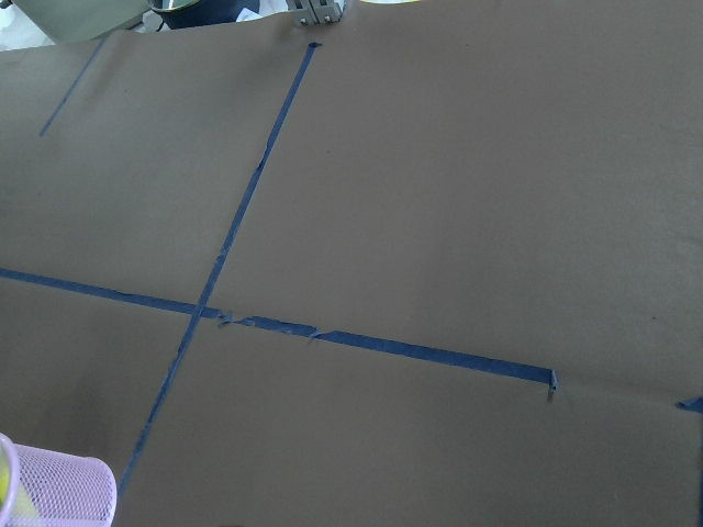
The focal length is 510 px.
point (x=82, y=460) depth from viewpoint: 406 millimetres
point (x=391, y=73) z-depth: 534 millimetres
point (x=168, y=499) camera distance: 392 millimetres
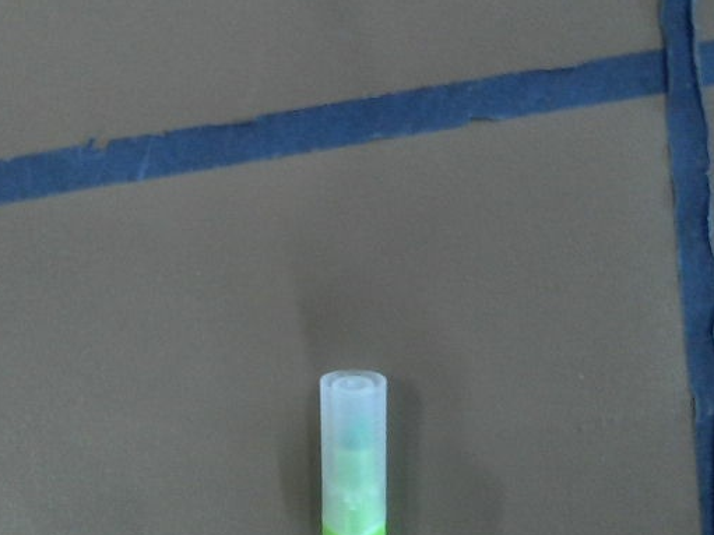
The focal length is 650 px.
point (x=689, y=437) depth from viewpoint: 167 millimetres
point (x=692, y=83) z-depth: 151 millimetres
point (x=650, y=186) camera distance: 155 millimetres
